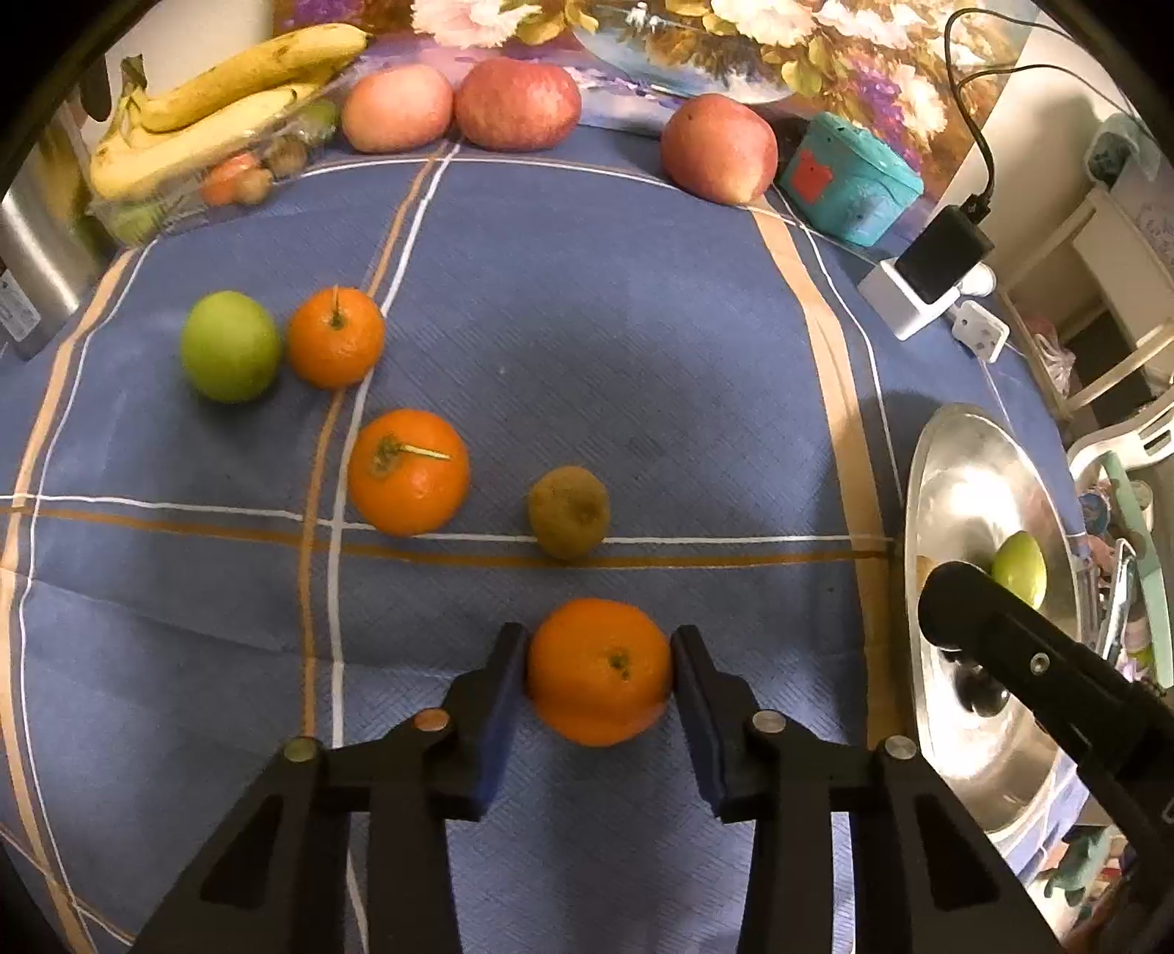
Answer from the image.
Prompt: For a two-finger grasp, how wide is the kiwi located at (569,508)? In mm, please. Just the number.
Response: 25

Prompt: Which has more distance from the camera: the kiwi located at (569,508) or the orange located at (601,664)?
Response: kiwi

